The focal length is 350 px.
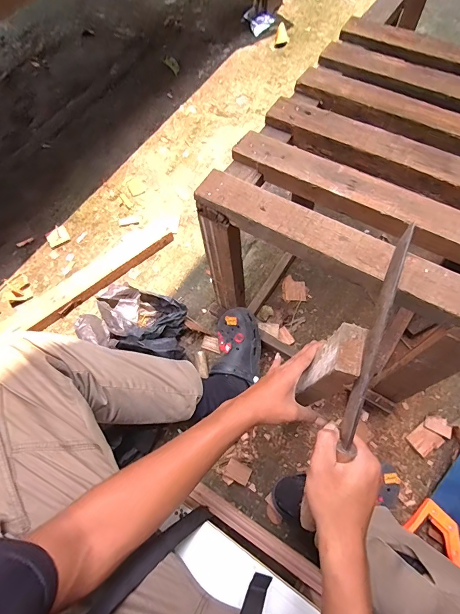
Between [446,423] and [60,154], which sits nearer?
[446,423]

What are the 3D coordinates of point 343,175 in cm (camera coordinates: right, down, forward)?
(17.2, -19.9, 53.0)

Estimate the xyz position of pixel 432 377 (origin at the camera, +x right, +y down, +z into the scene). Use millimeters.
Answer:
(329, 114, 566)

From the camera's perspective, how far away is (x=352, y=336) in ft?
1.285

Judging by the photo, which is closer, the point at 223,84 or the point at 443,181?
the point at 443,181

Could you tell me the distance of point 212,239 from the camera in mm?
602

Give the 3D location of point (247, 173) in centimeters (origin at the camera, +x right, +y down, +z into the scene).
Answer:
(2.8, -21.8, 57.2)

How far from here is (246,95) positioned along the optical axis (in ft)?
4.398

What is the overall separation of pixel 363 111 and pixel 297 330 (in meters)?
0.489

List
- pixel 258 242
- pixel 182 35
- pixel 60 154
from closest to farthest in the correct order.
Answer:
1. pixel 258 242
2. pixel 60 154
3. pixel 182 35

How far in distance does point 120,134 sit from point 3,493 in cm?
117.2

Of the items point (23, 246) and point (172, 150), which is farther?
point (172, 150)

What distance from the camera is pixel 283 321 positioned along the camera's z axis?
88.3cm

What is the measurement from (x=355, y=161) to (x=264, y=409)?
418mm

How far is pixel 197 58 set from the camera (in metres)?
1.447

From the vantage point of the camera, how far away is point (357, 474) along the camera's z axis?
351 mm

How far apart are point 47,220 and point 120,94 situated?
626mm

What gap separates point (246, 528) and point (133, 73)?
156.9 cm

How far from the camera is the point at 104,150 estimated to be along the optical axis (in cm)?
119.1

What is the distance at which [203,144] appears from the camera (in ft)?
4.002

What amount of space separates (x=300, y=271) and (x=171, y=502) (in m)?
0.706

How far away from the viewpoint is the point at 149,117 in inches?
50.44

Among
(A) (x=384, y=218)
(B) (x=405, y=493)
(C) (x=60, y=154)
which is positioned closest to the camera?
(A) (x=384, y=218)
